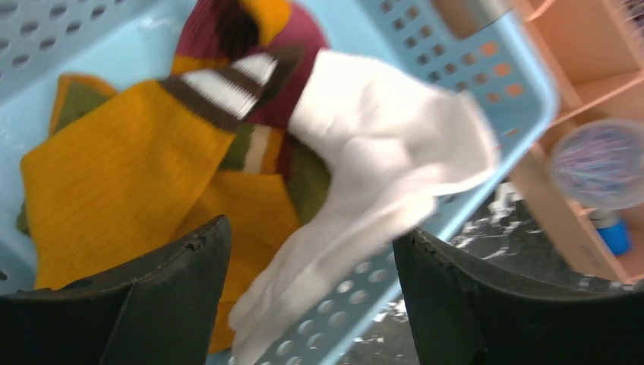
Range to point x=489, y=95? 20.9 centimetres
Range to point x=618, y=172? 21.2 centimetres
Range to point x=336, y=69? 17.4 centimetres
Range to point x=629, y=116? 21.8 centimetres
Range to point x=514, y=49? 17.9 centimetres
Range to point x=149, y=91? 17.6 centimetres
